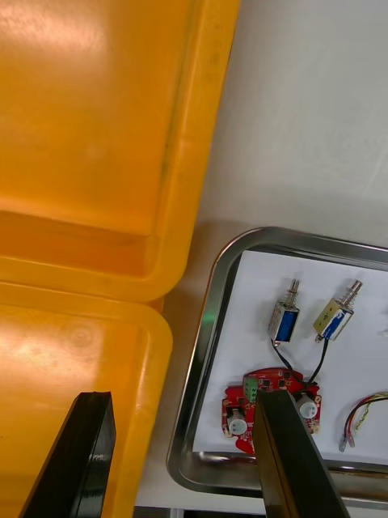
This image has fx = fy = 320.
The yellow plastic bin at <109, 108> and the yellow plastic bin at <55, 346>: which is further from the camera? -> The yellow plastic bin at <55, 346>.
